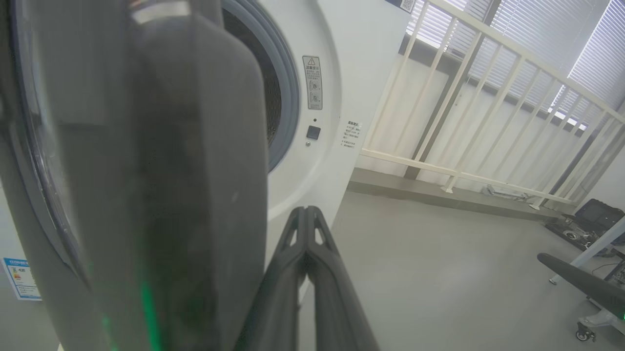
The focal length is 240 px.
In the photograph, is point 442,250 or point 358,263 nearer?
point 358,263

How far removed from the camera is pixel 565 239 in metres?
1.844

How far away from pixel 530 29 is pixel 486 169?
3.060 feet

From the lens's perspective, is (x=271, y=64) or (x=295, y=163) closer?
(x=271, y=64)

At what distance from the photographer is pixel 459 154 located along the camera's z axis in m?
1.683

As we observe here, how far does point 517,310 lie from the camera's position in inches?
35.11

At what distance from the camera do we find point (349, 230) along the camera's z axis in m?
1.064

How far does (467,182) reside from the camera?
185.0 centimetres

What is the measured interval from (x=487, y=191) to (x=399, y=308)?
171.6 cm

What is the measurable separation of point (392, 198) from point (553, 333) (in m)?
0.940

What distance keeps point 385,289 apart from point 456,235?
2.513ft

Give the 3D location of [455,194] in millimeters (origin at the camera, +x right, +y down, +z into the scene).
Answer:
(1047, 44, 1766)

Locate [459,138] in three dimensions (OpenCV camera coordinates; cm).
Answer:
(98.6, -34.0, 161.8)

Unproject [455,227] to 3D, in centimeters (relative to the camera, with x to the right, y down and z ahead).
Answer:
(83.6, 23.5, 141.0)

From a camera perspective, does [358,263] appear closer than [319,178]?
No

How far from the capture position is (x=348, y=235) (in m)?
1.026

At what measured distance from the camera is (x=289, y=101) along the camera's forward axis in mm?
395

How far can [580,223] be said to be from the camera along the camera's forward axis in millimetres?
2008

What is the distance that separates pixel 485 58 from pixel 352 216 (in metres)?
1.256

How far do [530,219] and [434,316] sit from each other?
1.883 metres

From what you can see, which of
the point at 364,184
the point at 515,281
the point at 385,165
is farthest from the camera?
the point at 385,165

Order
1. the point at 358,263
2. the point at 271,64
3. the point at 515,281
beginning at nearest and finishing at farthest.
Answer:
the point at 271,64
the point at 358,263
the point at 515,281

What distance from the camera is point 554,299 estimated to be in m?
1.026
